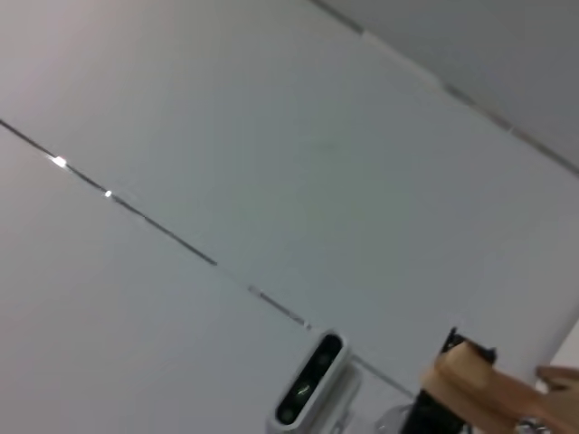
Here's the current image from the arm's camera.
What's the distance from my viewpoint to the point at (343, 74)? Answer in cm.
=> 81.4 cm
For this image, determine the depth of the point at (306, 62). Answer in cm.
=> 81.4 cm
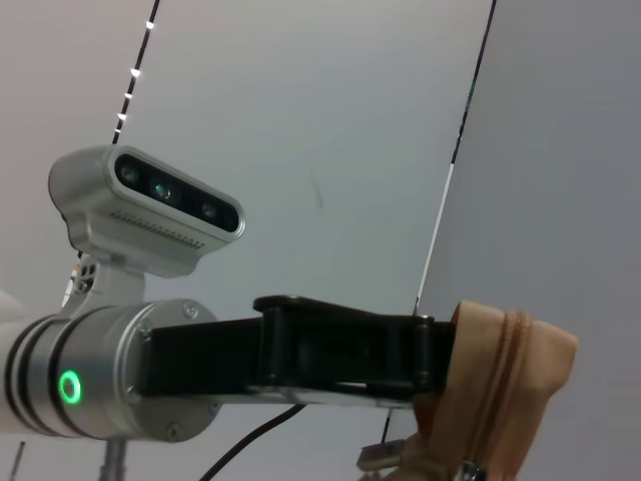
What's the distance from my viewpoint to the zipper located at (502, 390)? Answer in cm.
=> 18.7 cm
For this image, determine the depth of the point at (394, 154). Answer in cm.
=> 78.7 cm
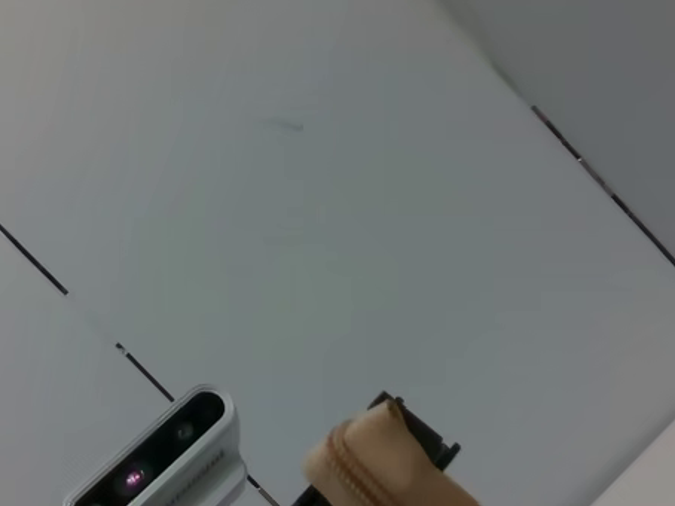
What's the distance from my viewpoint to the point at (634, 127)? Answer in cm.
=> 76.4 cm
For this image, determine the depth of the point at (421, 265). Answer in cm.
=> 81.3 cm
